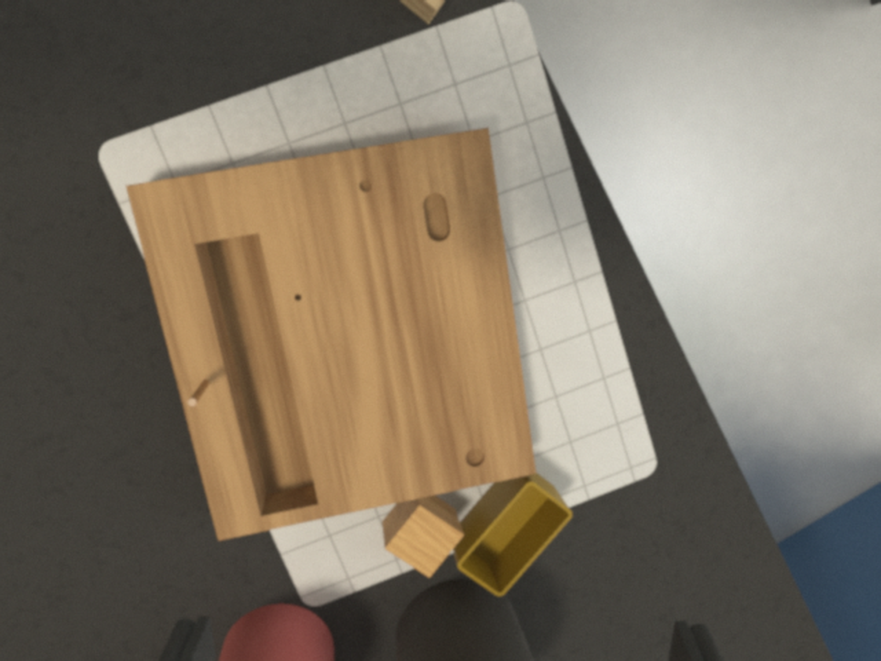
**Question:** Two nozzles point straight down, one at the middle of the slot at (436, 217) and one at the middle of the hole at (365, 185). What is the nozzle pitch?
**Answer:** 44 mm

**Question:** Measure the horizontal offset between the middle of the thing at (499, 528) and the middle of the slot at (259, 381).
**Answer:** 191 mm

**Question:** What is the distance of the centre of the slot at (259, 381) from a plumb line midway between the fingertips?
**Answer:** 74 mm

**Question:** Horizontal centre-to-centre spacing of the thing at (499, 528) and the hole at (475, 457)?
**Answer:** 63 mm

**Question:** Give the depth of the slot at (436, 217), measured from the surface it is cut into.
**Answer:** 10 mm

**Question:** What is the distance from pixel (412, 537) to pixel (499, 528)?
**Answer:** 74 mm

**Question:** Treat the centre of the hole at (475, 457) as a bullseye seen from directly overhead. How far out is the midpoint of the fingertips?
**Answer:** 100 mm

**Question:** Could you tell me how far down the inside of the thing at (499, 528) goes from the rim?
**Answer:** 35 mm

